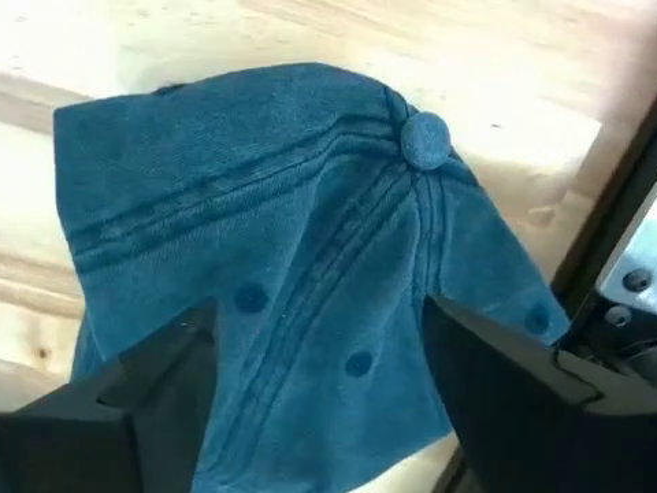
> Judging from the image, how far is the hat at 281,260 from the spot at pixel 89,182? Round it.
About 6cm, straight-line.
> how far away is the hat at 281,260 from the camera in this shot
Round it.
The camera is 14cm from the hat at 281,260.
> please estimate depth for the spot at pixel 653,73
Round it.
About 17cm from the camera.
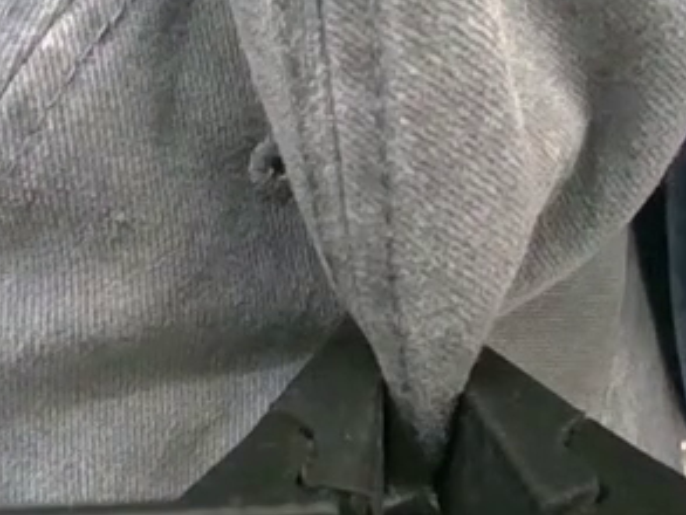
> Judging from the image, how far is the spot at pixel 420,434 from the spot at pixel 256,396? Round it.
About 3cm, straight-line.
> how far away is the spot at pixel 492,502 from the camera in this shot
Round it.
The camera is 7cm from the spot at pixel 492,502.
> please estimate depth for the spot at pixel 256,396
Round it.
About 11cm from the camera.
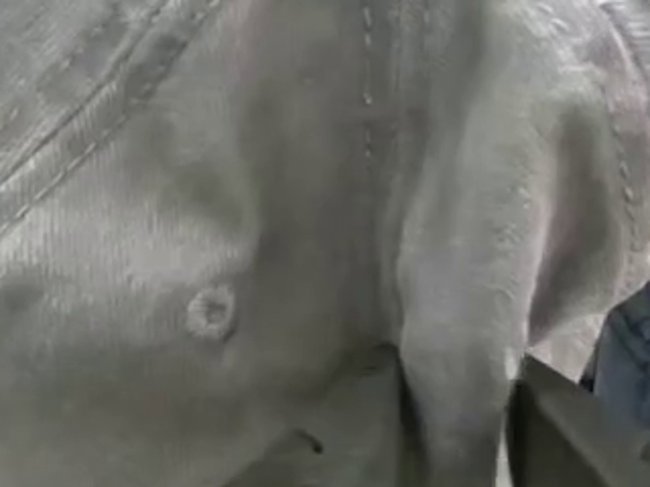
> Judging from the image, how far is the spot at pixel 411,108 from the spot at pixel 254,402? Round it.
About 5cm, straight-line.
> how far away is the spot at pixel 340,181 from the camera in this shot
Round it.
The camera is 10cm from the spot at pixel 340,181.
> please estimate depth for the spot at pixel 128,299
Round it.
About 10cm from the camera.
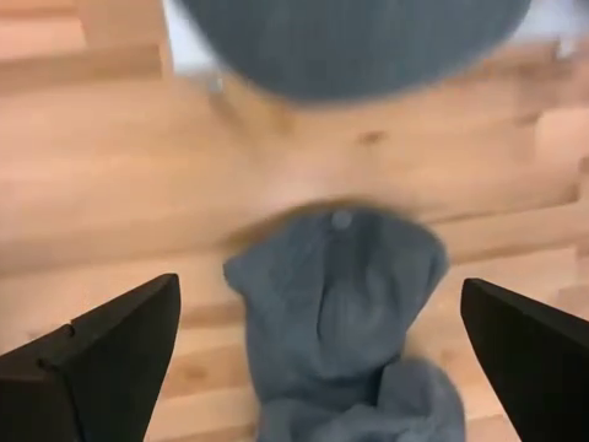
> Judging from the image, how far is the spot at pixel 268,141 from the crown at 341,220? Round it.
About 10cm, straight-line.
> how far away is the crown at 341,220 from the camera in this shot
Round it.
The camera is 37cm from the crown at 341,220.
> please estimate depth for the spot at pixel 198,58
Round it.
About 32cm from the camera.
